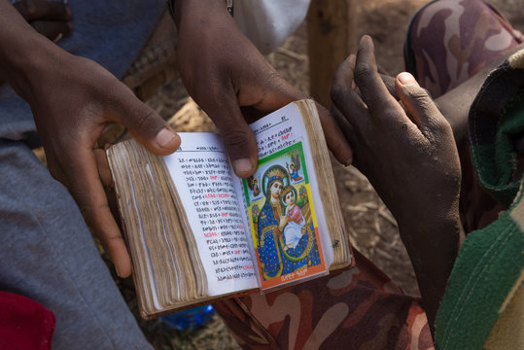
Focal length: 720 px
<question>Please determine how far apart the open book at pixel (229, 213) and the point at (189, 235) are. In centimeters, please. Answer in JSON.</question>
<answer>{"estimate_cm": 3.7}</answer>
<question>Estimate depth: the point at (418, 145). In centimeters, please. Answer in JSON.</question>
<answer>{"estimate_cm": 51.4}</answer>
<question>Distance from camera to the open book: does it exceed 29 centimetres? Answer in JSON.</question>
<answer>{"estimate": true}</answer>
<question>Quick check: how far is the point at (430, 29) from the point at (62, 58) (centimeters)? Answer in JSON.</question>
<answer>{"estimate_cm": 35.2}</answer>
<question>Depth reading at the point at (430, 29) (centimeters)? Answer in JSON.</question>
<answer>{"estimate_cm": 70.9}</answer>
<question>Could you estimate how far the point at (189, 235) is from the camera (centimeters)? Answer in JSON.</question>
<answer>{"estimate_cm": 51.6}</answer>
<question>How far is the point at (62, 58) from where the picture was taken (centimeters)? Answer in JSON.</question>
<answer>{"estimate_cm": 58.8}</answer>
